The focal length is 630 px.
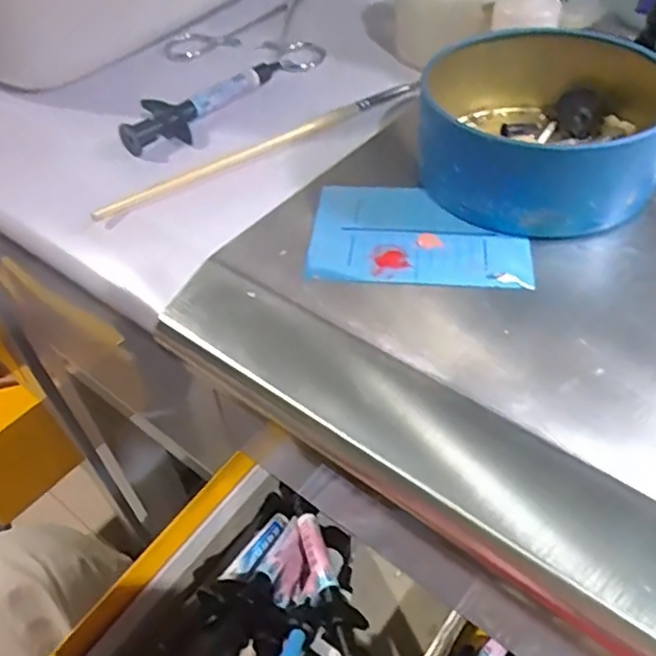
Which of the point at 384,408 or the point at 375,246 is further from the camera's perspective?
the point at 375,246

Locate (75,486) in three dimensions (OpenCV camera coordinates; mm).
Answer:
(-310, 195, 775)

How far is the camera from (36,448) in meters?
0.716

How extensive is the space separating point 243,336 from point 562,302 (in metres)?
0.110

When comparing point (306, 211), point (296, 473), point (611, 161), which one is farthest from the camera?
point (296, 473)

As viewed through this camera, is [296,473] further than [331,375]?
Yes

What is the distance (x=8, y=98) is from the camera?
38.1 centimetres

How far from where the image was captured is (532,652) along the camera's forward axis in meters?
0.297

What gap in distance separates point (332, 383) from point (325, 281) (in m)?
0.043

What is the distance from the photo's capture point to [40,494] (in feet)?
2.453

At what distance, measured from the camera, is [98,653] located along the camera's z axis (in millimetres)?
294

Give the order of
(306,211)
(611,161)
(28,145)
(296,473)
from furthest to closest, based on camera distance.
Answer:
(28,145) → (296,473) → (306,211) → (611,161)

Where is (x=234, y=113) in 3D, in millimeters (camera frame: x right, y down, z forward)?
(-48, -111, 327)

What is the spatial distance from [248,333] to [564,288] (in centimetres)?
11.1

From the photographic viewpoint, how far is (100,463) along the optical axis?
0.798 meters

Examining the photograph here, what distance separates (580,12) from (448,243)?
20.6 centimetres

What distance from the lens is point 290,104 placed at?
348 mm

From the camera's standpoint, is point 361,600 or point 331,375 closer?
point 331,375

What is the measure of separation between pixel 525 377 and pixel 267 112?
0.218 m

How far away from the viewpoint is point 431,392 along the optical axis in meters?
0.191

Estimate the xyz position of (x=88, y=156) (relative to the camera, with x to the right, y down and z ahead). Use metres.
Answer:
(-0.194, -0.139, 0.509)

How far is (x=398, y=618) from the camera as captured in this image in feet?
1.046

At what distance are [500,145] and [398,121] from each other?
0.334 feet
